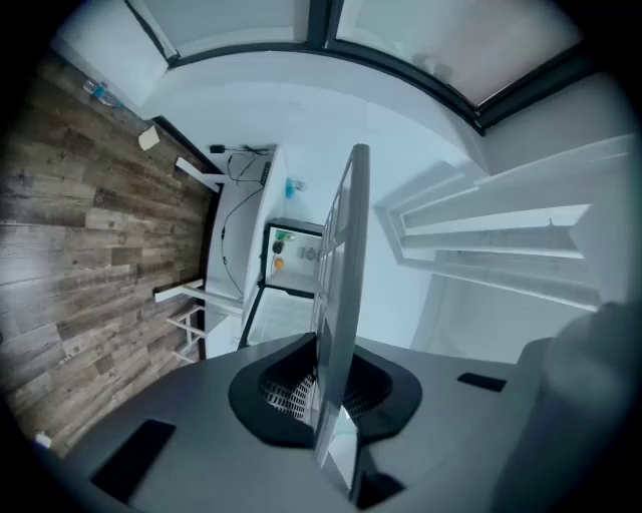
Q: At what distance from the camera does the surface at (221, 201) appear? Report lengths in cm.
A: approximately 122.6 cm
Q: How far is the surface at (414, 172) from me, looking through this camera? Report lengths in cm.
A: approximately 72.7 cm
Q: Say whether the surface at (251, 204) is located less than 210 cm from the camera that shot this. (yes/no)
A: yes
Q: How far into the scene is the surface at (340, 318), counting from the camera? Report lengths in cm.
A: approximately 6.2 cm
